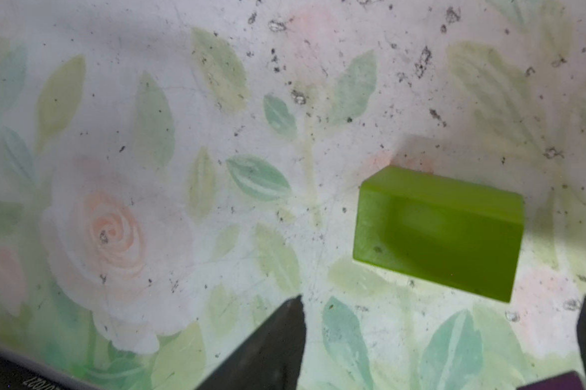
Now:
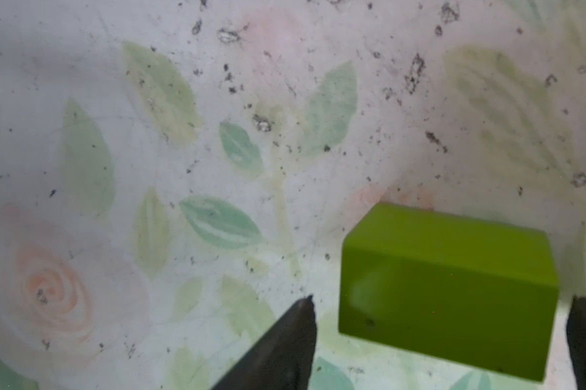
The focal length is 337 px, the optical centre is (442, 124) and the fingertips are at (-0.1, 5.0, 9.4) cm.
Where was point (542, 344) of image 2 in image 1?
[510, 271]
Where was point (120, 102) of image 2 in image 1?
[185, 76]
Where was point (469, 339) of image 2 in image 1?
[455, 266]
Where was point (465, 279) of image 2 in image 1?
[454, 217]
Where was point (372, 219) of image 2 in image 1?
[383, 174]
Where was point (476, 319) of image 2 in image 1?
[461, 249]
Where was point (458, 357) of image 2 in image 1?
[447, 281]
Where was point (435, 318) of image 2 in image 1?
[429, 248]
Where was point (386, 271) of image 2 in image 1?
[393, 209]
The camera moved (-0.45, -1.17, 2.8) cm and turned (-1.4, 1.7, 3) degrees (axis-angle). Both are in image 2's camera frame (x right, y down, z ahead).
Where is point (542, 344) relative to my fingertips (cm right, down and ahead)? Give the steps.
Same point in image 1: (510, 271)
Lens distortion: small
Corrected for the turn = (510, 271) rotated by (1.4, -1.7, -3) degrees = (506, 257)
Disparity in y = 257 - 344 = -87 px
Pixels from centre = 257 - 124 = 133 px
Depth = (focal length * move down - pixels from centre * move ahead) / disparity = (337 * (-1.17) - 133 * 2.8) / (-87) = (-394.29 - 372.4) / (-87) = -766.69 / (-87) = 8.8 cm
Right of the camera ≈ 2.6 cm
Down from the camera ≈ 5.4 cm
Offset = (right, down, depth) - fingertips = (2.6, 5.4, 8.8) - (-0.1, 5.0, 9.4) = (2.7, 0.4, -0.6) cm
Is that point where the fingertips would close? maybe
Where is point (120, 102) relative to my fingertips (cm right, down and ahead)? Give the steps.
Same point in image 1: (185, 76)
Lens distortion: small
Corrected for the turn = (185, 76) rotated by (1.4, -1.7, -3) degrees = (165, 81)
Disparity in x = 165 - 120 = 45 px
Pixels from centre = 165 - 442 = -277 px
Depth = (focal length * move right - pixels from centre * move ahead) / disparity = (337 * (-0.45) - (-277) * 2.8) / 45 = (-151.65 - (-775.6)) / 45 = 623.95 / 45 = 13.9 cm
Right of the camera = (x - centre x) * depth / focal length = (120 - 442) * 13.9 / 337 = -13.3 cm
Down from the camera = (y - centre y) * depth / focal length = (102 - 124) * 13.9 / 337 = -0.9 cm
Offset = (right, down, depth) - fingertips = (-13.3, -0.9, 13.9) - (-0.1, 5.0, 9.4) = (-13.2, -5.9, 4.5) cm
Is that point where the fingertips would close? no
